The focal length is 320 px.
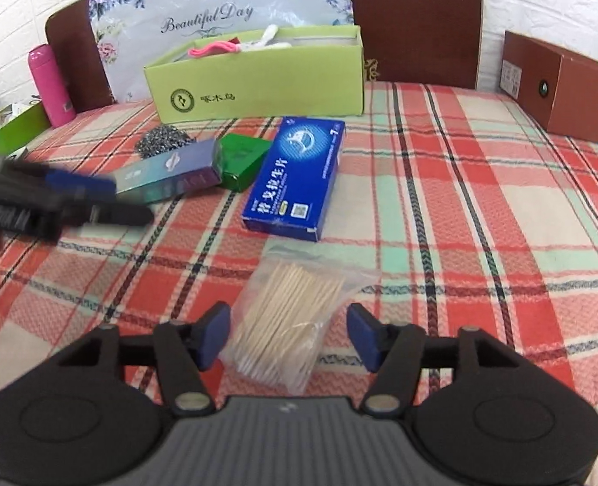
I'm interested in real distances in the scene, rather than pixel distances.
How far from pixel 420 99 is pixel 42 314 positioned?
1.609 ft

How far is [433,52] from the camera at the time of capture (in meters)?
0.420

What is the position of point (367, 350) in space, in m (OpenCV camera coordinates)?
(0.022, 0.035, 0.100)

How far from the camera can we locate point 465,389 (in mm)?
57

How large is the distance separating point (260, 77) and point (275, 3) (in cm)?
18.7

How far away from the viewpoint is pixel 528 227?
0.729ft

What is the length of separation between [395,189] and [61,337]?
0.948ft

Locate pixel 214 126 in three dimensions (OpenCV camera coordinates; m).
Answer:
(-0.106, -0.147, 0.382)

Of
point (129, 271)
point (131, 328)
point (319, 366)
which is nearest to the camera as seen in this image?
point (319, 366)

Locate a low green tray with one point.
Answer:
(2,130)

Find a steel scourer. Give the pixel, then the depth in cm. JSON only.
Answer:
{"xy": [164, 138], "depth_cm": 29.5}

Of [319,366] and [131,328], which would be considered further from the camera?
[131,328]

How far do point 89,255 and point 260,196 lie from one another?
0.513 ft

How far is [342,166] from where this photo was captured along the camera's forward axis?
298mm

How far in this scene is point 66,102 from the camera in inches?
20.81

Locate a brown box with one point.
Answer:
(569,91)

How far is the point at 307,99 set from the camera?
0.360 metres

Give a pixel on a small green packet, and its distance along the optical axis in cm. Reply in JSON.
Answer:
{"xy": [242, 156], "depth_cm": 28.4}

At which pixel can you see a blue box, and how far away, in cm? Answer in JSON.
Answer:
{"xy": [298, 177], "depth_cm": 24.0}

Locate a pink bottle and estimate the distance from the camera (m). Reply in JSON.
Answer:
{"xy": [51, 86], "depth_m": 0.479}

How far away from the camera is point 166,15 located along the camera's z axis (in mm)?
424

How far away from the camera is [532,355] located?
0.149 m

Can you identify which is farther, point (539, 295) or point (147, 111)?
point (147, 111)
